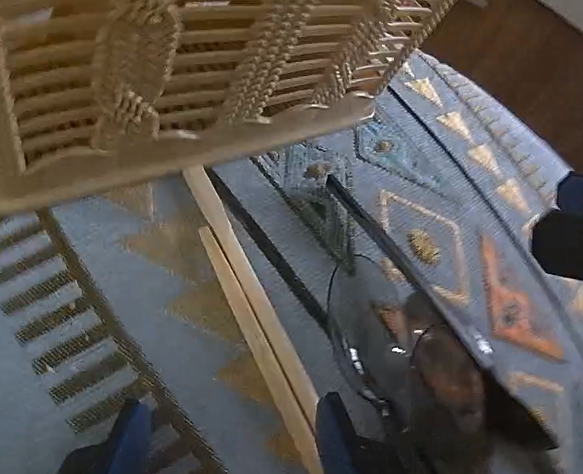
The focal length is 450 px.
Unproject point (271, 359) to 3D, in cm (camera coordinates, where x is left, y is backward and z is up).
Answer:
(0.7, -15.1, -4.2)

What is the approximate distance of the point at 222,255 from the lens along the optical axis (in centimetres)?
16.3

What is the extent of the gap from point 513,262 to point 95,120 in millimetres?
214

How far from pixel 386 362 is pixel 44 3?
0.534ft

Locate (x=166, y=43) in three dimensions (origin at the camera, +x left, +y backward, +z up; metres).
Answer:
(0.033, -0.114, 0.055)

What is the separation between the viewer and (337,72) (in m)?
0.17

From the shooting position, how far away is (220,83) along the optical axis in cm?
14.4

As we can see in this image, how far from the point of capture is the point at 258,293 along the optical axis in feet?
0.53

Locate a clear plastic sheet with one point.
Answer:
(390,339)

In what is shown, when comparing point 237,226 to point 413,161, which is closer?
point 237,226

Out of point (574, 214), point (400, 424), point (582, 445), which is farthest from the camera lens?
point (582, 445)

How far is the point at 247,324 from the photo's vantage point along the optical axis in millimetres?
154

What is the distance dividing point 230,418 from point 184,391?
0.058ft

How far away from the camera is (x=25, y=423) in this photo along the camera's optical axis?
11.1cm

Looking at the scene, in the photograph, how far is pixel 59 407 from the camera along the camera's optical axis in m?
0.12

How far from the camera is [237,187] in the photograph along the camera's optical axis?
18.0cm

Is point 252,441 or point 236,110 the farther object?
point 236,110

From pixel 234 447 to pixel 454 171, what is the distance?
189 mm
